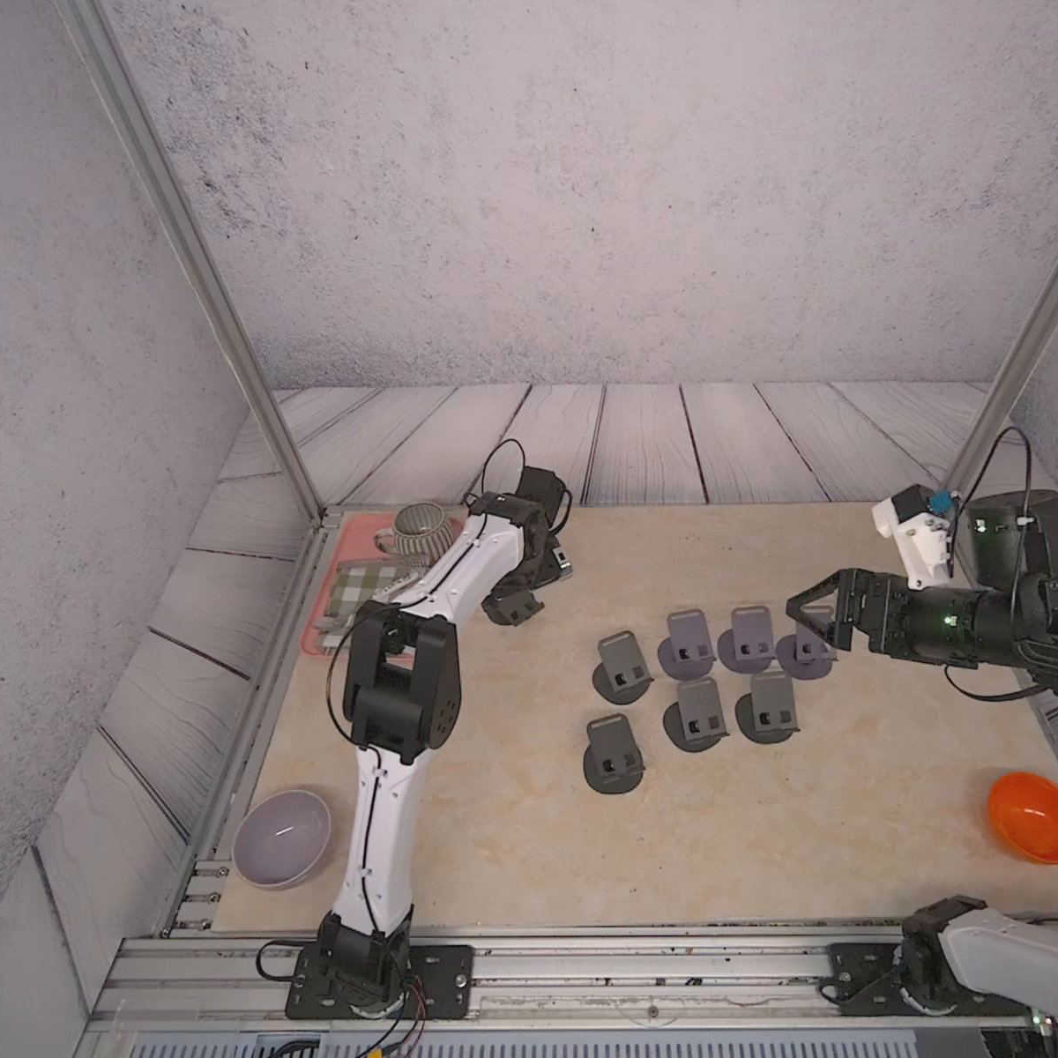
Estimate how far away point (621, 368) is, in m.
1.066
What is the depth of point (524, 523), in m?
0.736
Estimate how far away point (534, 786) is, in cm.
90.0
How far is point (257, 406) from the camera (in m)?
1.068
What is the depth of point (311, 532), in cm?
126.7
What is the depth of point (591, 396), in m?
1.101
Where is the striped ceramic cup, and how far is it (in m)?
(416, 529), 1.180 m
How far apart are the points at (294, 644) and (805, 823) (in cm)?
80.8
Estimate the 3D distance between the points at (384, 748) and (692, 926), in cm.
46.0
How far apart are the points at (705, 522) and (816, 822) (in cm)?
55.0
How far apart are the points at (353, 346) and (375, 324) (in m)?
0.053
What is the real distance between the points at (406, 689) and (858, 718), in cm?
66.2
